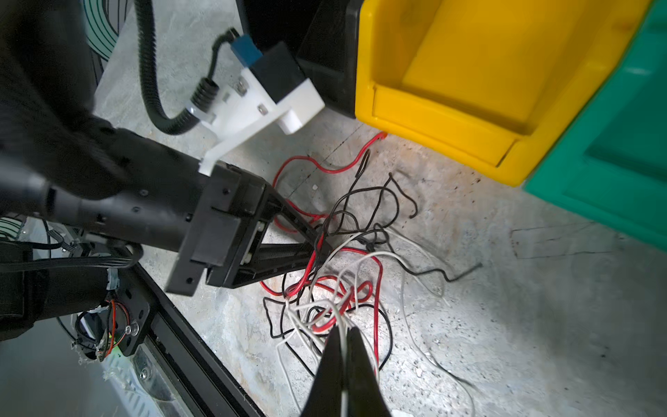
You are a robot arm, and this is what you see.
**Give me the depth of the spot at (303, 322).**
~20.2 centimeters

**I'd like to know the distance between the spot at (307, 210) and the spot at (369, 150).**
~7.8 centimeters

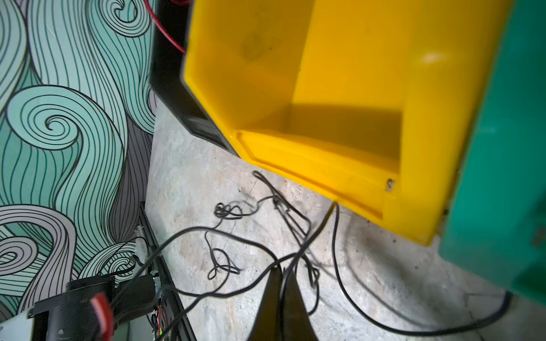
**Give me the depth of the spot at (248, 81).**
~12.2 centimeters

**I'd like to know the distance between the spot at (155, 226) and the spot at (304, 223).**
~45.3 centimeters

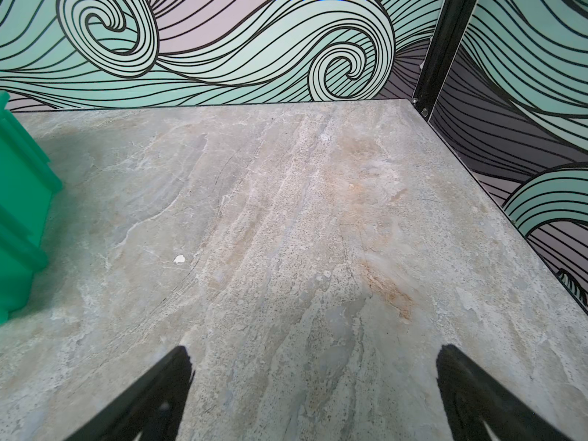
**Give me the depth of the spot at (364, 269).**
~20.6 centimeters

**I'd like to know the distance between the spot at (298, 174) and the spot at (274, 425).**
~21.3 centimeters

